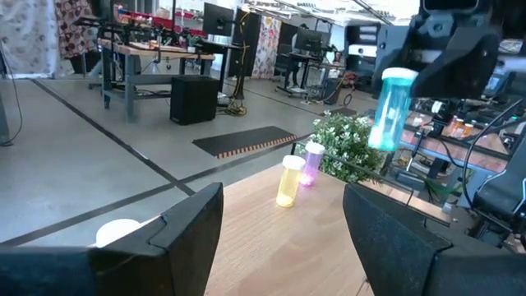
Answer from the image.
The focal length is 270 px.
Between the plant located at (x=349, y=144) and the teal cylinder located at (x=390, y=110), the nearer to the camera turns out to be the teal cylinder.
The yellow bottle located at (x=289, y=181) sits 325 millimetres from the camera.
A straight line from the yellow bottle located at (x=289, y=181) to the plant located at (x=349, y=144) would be 263 millimetres long.
